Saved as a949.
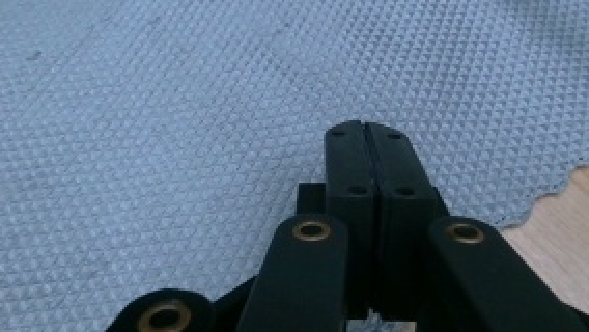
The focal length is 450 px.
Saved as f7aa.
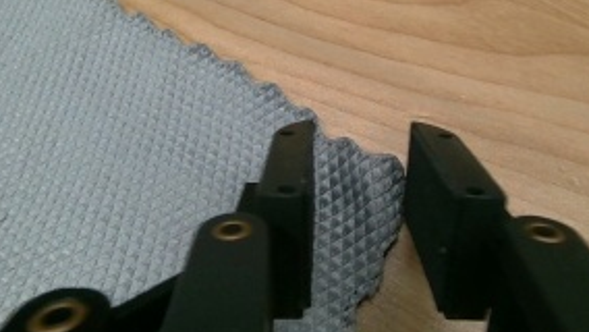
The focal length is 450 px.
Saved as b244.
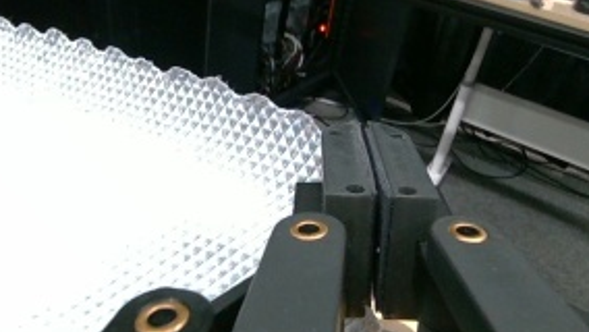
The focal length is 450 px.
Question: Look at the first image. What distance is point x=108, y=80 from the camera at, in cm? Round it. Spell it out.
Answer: twelve centimetres

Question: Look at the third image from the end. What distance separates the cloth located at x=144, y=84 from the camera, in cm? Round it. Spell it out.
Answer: twelve centimetres

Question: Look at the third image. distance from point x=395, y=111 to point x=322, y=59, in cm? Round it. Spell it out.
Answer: forty centimetres

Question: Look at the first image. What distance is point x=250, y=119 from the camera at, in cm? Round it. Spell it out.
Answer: eleven centimetres

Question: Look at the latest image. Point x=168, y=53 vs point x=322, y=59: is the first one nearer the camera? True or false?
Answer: true

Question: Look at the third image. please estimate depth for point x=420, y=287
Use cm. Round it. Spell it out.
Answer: eight centimetres

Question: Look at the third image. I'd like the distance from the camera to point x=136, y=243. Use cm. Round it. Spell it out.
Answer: eighteen centimetres

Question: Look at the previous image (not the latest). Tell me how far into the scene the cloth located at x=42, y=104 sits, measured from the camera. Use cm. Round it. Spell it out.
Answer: thirteen centimetres

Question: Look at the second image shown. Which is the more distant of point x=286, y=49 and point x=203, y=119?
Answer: point x=286, y=49

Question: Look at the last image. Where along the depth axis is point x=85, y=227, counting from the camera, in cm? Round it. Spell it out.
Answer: nineteen centimetres

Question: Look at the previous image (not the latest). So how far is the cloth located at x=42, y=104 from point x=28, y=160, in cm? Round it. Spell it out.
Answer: two centimetres

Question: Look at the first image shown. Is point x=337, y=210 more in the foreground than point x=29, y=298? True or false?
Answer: true

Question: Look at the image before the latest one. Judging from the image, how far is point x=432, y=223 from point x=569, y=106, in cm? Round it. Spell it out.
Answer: seven centimetres

